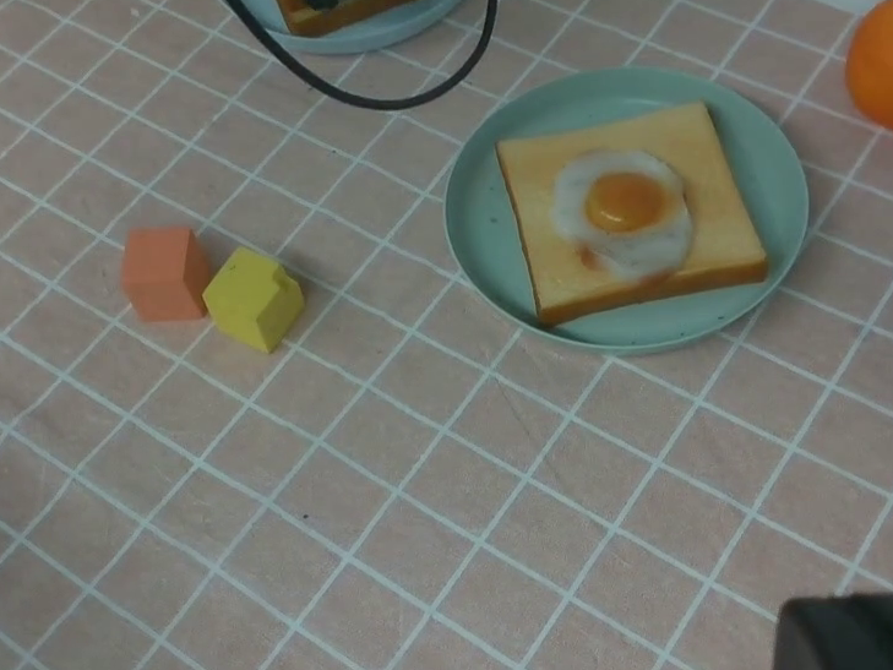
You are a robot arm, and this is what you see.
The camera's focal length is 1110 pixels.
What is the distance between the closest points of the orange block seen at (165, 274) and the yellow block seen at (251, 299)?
approx. 0.014m
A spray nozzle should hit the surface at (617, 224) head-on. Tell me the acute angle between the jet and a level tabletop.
approx. 77 deg
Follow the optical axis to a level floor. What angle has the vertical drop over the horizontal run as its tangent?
approx. 56 deg
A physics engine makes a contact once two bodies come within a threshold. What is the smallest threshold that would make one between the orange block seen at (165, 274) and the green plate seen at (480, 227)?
approx. 0.127m
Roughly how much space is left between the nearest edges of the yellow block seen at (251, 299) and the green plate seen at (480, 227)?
approx. 0.084m
